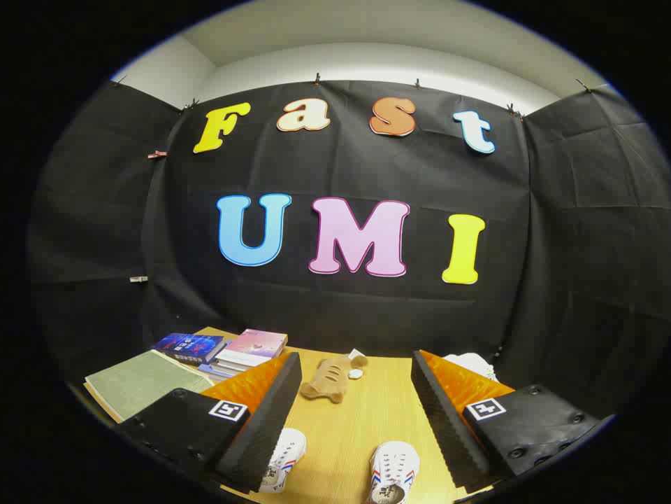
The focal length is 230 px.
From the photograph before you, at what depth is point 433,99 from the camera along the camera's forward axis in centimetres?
82.4

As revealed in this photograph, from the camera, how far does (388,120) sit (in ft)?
2.757

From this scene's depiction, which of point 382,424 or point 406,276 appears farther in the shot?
point 406,276

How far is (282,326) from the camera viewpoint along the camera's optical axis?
872 mm

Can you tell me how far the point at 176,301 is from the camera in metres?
0.967

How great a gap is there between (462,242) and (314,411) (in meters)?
0.829

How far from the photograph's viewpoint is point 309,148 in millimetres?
863

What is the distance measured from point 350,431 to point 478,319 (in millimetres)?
741

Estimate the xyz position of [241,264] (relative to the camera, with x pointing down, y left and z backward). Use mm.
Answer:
(57, 390, -893)

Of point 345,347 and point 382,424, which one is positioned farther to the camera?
point 345,347

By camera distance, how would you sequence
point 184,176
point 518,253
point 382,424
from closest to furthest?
point 382,424
point 518,253
point 184,176

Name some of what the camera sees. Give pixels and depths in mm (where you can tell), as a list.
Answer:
- small tan plush toy (327, 381): 493 mm
- wooden table (355, 420): 380 mm
- flat green book (138, 385)

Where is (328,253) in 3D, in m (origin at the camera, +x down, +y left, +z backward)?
(0.007, 0.028, -0.847)

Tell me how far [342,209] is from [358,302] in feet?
1.304

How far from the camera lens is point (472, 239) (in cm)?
79.8

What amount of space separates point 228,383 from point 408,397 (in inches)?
21.89

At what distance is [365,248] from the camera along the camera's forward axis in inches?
32.82

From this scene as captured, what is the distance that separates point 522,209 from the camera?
0.773m
